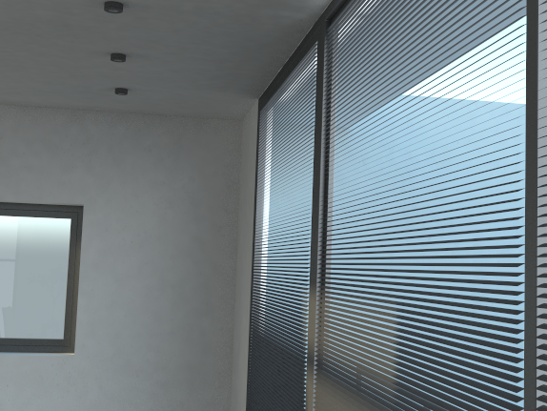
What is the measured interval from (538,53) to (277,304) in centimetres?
309

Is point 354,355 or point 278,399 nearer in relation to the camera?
point 354,355

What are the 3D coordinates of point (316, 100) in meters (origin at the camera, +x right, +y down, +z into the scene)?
(0.19, -0.46, 3.69)

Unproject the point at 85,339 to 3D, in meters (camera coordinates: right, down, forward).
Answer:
(-1.36, 0.97, 6.22)

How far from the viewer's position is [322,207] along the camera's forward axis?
3543mm

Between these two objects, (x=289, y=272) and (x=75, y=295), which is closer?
(x=289, y=272)

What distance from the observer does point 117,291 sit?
6.28 m

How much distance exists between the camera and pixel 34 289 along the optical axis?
6.40 m

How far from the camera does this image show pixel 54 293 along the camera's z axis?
641cm

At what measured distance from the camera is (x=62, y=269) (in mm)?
6435

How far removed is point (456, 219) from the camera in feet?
6.75

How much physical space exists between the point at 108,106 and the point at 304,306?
117 inches

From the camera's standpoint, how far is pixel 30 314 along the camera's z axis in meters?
6.38

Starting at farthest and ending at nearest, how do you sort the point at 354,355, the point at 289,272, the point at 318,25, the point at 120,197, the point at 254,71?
1. the point at 120,197
2. the point at 254,71
3. the point at 289,272
4. the point at 318,25
5. the point at 354,355

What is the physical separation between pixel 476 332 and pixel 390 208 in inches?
29.1

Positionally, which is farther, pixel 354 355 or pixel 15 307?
pixel 15 307

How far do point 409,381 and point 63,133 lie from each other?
15.0 ft

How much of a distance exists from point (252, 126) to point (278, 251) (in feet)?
5.02

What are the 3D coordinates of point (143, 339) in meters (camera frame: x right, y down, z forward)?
(-0.95, 0.98, 6.28)

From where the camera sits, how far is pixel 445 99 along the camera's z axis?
85.6 inches

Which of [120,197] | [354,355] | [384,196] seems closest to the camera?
[384,196]

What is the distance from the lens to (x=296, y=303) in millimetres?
3921

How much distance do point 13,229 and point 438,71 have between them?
4.83 metres
